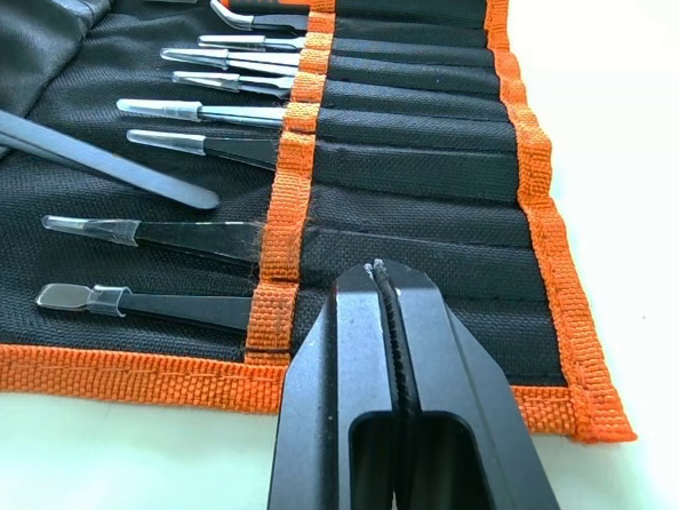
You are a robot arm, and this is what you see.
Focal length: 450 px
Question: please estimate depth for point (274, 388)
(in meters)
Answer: 0.089 m or so.

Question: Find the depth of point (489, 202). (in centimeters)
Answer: The depth is 12.8 cm.

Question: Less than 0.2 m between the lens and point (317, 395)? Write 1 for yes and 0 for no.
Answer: 1

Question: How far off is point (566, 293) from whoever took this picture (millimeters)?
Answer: Looks like 109 mm.

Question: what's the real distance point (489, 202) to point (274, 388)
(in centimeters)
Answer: Roughly 7.9 cm in a straight line.

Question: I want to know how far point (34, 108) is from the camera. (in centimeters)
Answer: Close to 13.6 cm.

